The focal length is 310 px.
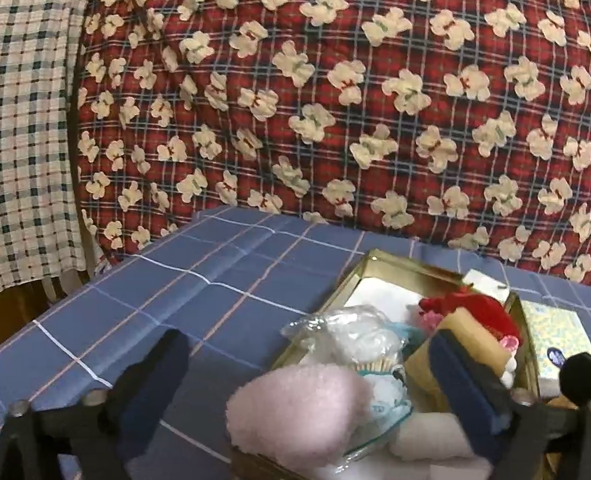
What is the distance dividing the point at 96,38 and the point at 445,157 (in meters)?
0.863

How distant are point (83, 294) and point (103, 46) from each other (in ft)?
2.141

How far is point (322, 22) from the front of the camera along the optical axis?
41.1 centimetres

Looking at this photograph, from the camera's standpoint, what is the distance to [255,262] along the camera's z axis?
420 millimetres

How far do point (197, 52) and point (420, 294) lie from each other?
1.827ft

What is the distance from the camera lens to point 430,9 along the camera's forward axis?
1.183ft

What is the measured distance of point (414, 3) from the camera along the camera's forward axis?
36.6 cm

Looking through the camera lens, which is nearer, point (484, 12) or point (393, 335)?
point (393, 335)

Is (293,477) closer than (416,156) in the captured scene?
Yes

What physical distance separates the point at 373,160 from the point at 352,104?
99mm

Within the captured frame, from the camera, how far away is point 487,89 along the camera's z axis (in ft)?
1.224

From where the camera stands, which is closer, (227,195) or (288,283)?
(288,283)

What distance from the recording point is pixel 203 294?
13.37 inches

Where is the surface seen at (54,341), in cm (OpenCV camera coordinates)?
(-24.3, 9.9, 22.8)

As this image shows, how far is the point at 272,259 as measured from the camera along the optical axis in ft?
1.413

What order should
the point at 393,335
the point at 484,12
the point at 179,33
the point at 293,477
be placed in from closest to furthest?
1. the point at 293,477
2. the point at 393,335
3. the point at 484,12
4. the point at 179,33

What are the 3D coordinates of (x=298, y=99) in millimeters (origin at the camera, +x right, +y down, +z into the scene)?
(4, -235, 482)

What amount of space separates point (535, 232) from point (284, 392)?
1.778ft

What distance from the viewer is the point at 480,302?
0.749ft

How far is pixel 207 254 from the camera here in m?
0.426

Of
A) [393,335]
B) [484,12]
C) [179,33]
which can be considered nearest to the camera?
[393,335]

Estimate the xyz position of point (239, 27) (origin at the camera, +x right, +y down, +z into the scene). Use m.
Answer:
(-0.105, -0.384, 0.459)

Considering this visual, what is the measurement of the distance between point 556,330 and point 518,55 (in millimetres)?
411
